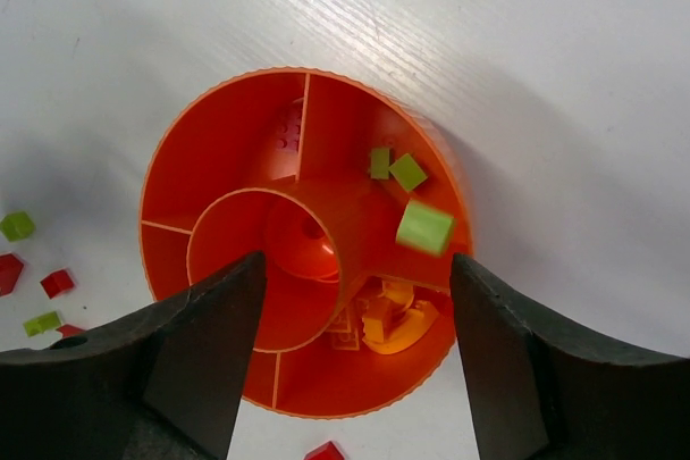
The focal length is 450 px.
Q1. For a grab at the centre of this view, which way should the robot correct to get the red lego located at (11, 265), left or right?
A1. left

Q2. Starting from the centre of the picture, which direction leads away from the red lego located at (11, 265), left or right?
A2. right

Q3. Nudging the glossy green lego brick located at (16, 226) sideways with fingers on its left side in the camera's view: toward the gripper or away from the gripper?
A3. toward the gripper

